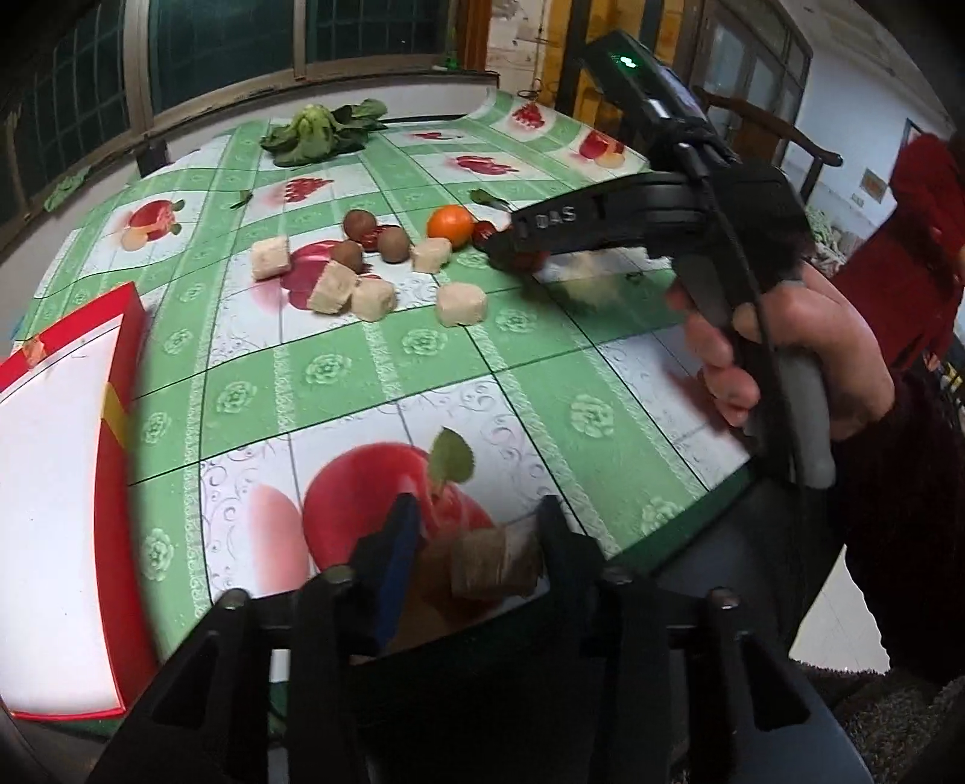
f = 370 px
### Check whether the pale beige chunk seen at (460, 303) measures more than 1.1 centimeters from side to side.
A) Yes
B) No
A)

### For the log: distance between the pale beige chunk seen at (460, 303) and the tan cube seen at (269, 254)?
A) 59.1 centimeters
B) 27.8 centimeters
C) 13.1 centimeters
C)

### what is distance of the orange seen at (450, 221) to the camera
A) 11.3 centimeters
B) 41.5 centimeters
C) 21.7 centimeters
C)

